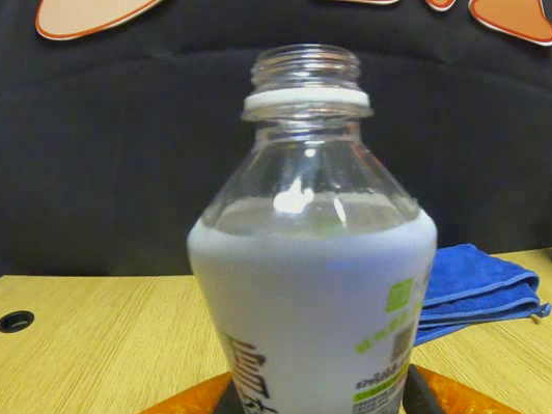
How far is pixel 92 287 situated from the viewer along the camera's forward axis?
1.260 ft

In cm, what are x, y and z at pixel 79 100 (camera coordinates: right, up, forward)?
(-25.4, 15.8, 34.9)

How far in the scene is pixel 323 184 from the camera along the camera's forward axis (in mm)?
74

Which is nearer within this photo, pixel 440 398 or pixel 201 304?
pixel 440 398

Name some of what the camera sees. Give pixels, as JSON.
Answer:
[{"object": "water bottle", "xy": [313, 315]}]

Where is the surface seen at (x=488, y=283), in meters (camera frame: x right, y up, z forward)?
(0.211, -0.084, 0.274)

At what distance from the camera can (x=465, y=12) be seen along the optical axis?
0.302 meters

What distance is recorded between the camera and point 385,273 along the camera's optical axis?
0.066m

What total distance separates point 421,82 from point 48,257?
0.576 metres

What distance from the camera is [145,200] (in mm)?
391

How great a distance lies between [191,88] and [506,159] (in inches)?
16.30

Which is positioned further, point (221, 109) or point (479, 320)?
point (221, 109)

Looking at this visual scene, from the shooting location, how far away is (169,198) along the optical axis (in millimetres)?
391

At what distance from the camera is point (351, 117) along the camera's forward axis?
8.2 centimetres

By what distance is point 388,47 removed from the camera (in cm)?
33.5

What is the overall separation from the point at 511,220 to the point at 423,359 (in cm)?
31.2

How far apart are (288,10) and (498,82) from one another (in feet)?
0.906
